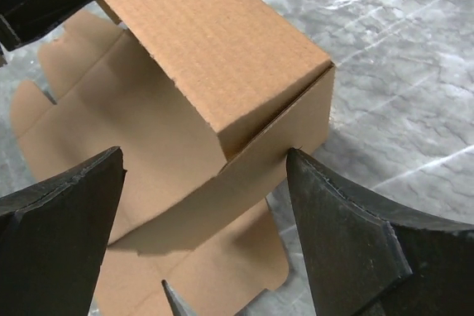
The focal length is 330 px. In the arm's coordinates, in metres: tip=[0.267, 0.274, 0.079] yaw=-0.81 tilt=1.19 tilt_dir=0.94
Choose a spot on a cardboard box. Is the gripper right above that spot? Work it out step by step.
Cardboard box: pixel (204, 93)
Going straight down, the gripper lands at: (249, 170)
Gap right in the picture ≈ 0.021 m, after correcting for the viewing angle (in raw pixels, the point is left of the landing spot)
Gap up in the picture ≈ 0.015 m
Picture right, in the arm's axes = (cos(yaw), sin(yaw)) = (cos(-0.81), sin(-0.81)) = (0.689, -0.724)
Picture up, in the arm's axes = (-sin(yaw), cos(yaw)) = (0.724, 0.689)
Move = gap right × picture right + gap up × picture up = 0.021 × (0.689, -0.724) + 0.015 × (0.724, 0.689) = (0.025, -0.005) m
New position = tip + move = (0.267, 0.274) + (0.025, -0.005) = (0.292, 0.269) m
Distance to move = √(0.025² + (-0.005)²) = 0.025 m
Lined up (within 0.02 m)? 0.025 ≥ 0.02, so no
